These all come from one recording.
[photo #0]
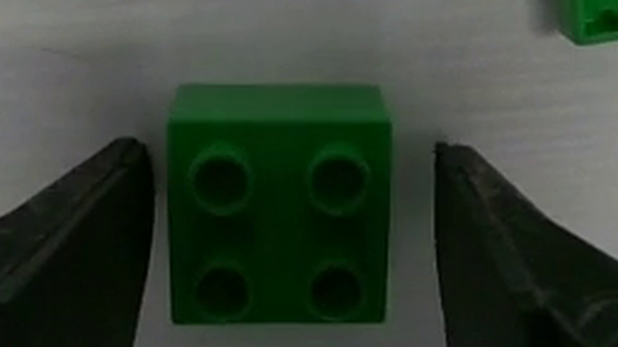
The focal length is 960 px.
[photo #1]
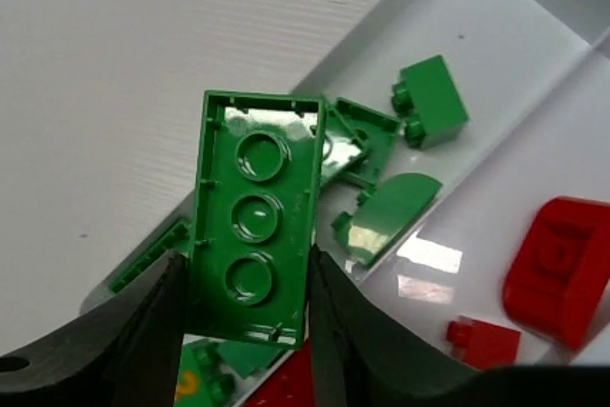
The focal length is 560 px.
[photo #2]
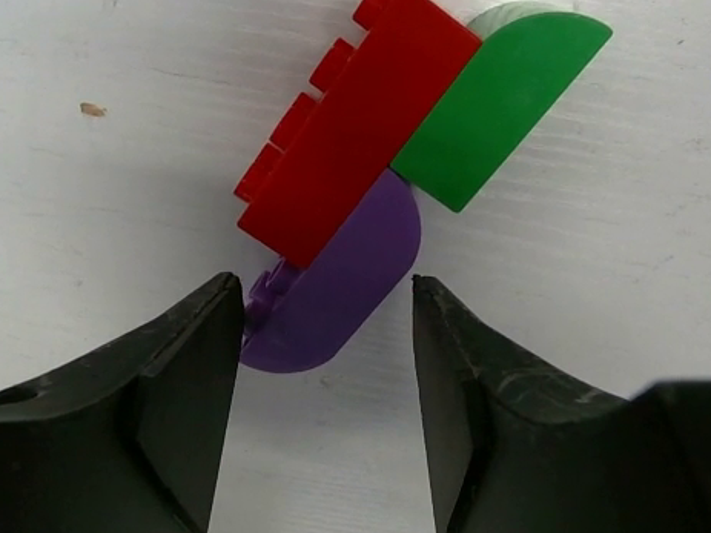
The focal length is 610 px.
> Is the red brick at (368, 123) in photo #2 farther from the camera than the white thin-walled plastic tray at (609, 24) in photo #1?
Nope
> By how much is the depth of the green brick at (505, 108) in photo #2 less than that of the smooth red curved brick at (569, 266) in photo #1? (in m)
0.100 meters
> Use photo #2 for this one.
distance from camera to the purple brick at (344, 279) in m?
Roughly 0.140 meters
